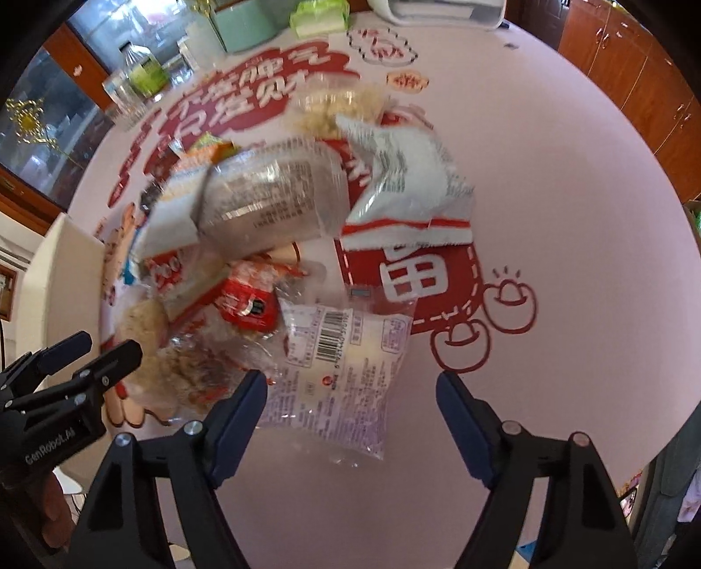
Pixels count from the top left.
Query: Depth estimate for the spot at (507, 232), please. (in cm)
Result: 16.2
Query: How far back from the lens is the spot at (195, 400)? (in cm)
Result: 14.1
Query: What is the direct line distance between the spot at (363, 458) and the spot at (195, 400)? (in cm)
Result: 11.1
